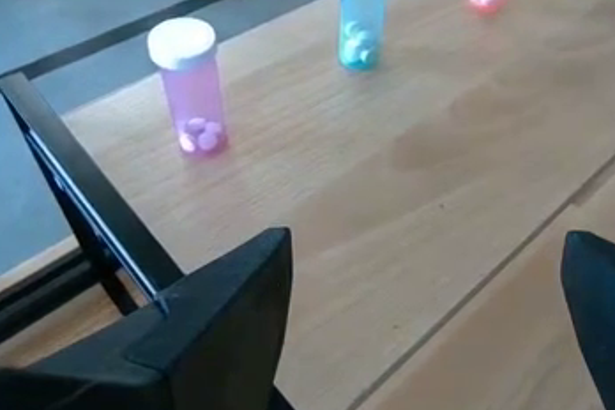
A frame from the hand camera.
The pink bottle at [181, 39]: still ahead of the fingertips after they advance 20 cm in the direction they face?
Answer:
No
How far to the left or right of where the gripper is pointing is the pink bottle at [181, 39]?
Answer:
Left by 3.7 in
